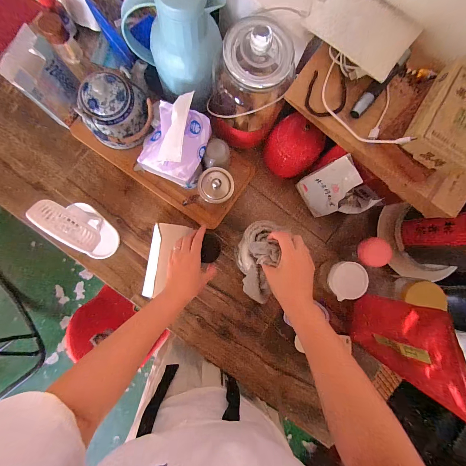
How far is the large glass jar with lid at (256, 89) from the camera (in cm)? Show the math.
Edges: (268, 16), (231, 146)
Physical span ~ 26.0 cm
Apparent span = sqrt((268 - 231)**2 + (146 - 16)**2) = 135 px
Focal length ~ 240 px
Distance = focal length * physical span / apparent span = 240 * 26.0 / 135 = 46.2 cm
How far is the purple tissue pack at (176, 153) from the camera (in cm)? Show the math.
Edges: (191, 93), (158, 176)
Physical span ~ 17.0 cm
Apparent span = sqrt((191 - 158)**2 + (176 - 93)**2) = 89 px
Distance = focal length * physical span / apparent span = 240 * 17.0 / 89 = 45.8 cm
